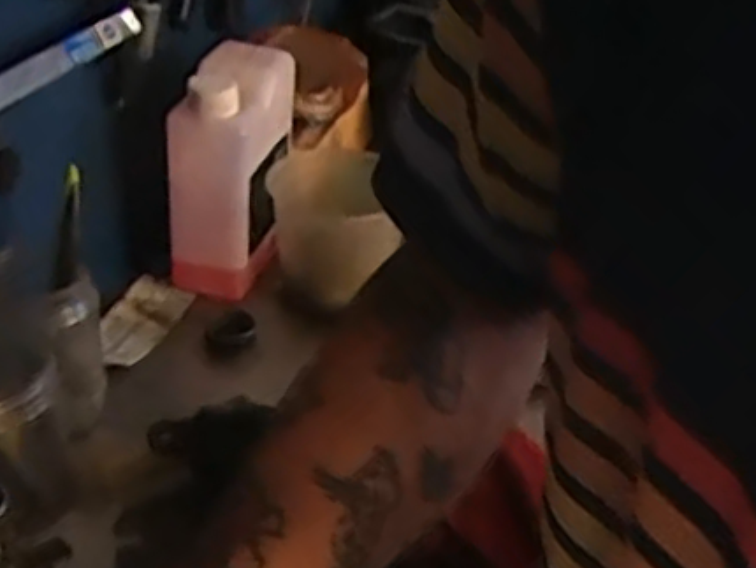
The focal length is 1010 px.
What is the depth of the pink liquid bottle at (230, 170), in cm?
81.8
